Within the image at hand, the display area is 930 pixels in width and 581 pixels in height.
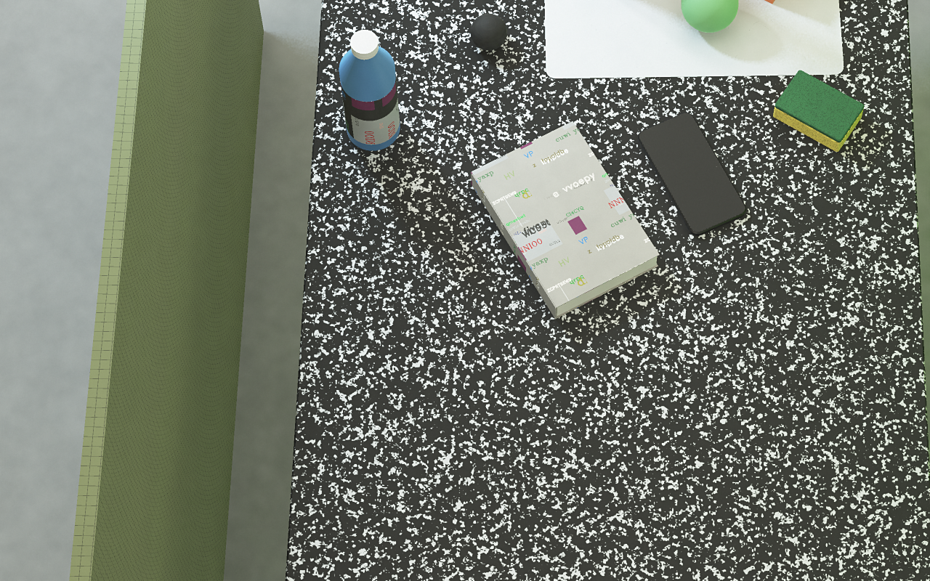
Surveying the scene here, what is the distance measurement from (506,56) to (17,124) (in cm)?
95.4

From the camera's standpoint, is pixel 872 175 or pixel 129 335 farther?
pixel 872 175

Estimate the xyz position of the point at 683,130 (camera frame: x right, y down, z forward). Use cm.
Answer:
(25.0, -18.4, 299.1)

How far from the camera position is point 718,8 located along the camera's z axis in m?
3.000

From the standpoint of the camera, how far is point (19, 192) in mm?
3663

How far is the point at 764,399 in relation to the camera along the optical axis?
9.377ft

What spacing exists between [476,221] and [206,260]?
400 mm

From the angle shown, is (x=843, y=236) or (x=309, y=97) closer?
(x=843, y=236)

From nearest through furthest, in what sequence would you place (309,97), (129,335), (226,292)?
(129,335) < (226,292) < (309,97)

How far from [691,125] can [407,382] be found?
0.450 metres

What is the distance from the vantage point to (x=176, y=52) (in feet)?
9.474

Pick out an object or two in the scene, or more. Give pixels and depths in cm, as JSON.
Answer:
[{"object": "bottle", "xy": [369, 93], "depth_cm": 287.5}, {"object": "book", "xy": [564, 219], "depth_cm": 292.1}]

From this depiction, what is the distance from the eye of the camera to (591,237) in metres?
2.912

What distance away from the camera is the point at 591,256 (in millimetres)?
2902

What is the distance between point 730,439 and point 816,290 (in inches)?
8.09

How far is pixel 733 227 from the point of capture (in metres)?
2.947

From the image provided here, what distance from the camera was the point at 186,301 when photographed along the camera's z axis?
3010mm

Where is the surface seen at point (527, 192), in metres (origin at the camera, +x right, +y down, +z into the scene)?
(0.070, -0.111, 2.937)
